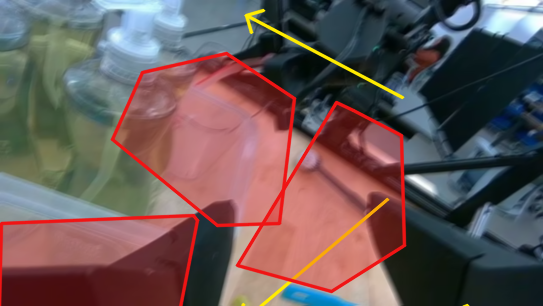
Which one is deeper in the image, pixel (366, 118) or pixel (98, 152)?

pixel (366, 118)

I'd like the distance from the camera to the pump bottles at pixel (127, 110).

roughly 15.0 cm

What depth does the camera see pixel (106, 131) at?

roughly 14.8 cm

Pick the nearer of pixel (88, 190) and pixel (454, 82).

pixel (88, 190)

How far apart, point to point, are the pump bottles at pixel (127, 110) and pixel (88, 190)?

roughly 7.7 cm

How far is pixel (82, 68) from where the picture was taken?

roughly 15.0 cm

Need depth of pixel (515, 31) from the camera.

roughly 431.3 cm

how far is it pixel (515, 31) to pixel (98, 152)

roughly 604.4 cm

